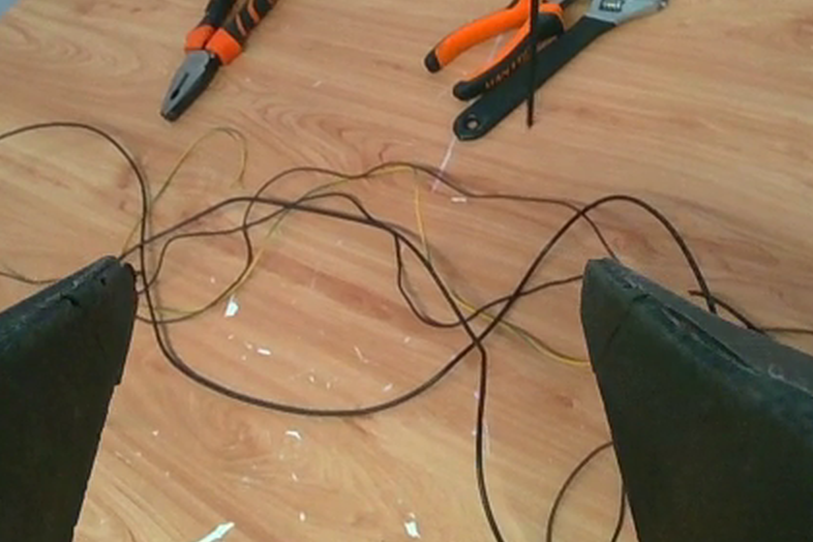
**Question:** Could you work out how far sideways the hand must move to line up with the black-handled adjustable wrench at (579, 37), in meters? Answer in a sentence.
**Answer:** For the fingers to line up with the black-handled adjustable wrench at (579, 37), the hand should shift 0.157 meters right.

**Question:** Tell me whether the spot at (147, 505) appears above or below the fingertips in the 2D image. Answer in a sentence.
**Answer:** The spot at (147, 505) appears below the fingertips in the 2D image.

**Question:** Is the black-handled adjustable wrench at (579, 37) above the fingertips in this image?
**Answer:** Yes.

